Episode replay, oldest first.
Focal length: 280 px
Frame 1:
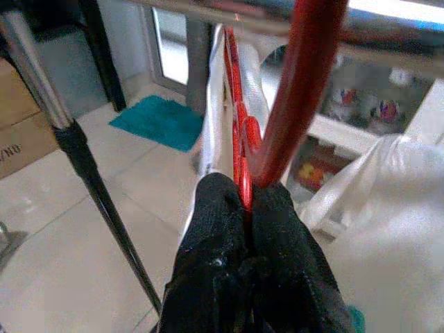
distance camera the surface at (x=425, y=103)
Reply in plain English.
In camera coordinates, the surface at (x=425, y=103) has a depth of 535 mm.
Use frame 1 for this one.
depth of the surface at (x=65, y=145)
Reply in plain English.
The depth of the surface at (x=65, y=145) is 330 mm.
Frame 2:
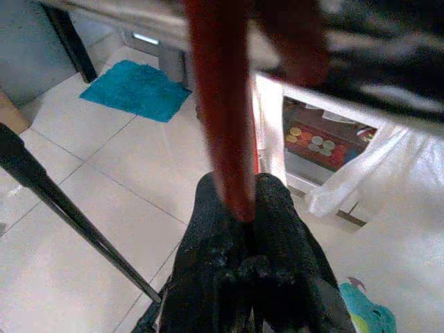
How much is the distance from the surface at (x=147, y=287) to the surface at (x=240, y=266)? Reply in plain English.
From the surface at (x=147, y=287) to the surface at (x=240, y=266) it is 708 mm.
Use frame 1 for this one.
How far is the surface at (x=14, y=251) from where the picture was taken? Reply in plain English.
The z-distance from the camera to the surface at (x=14, y=251) is 970 mm.
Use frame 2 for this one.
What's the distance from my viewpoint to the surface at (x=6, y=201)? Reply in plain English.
Looking through the camera, the surface at (x=6, y=201) is about 1019 mm away.
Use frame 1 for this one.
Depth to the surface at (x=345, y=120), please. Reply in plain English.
Measured from the camera, the surface at (x=345, y=120) is 755 mm away.
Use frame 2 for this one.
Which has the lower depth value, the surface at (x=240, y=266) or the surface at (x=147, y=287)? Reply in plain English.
Looking at the surface at (x=240, y=266) and the surface at (x=147, y=287), what sits nearer the lens is the surface at (x=240, y=266).
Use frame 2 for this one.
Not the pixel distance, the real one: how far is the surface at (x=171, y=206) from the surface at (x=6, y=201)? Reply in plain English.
The distance from the surface at (x=171, y=206) to the surface at (x=6, y=201) is 620 mm.
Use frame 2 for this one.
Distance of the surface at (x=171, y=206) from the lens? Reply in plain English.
In camera coordinates, the surface at (x=171, y=206) has a depth of 977 mm.
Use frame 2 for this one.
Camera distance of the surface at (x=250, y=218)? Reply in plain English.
The surface at (x=250, y=218) lies at roughly 71 mm from the camera.
